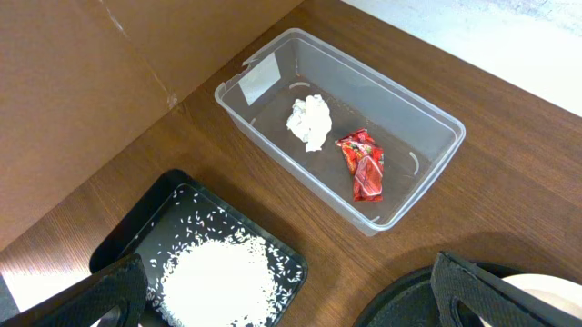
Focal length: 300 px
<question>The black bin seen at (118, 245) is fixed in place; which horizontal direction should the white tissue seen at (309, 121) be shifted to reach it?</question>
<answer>left</answer>
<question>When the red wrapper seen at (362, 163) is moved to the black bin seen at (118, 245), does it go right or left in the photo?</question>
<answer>left</answer>
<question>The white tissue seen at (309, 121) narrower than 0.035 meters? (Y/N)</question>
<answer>N</answer>
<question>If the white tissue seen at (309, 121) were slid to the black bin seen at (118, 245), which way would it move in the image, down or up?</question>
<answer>down</answer>
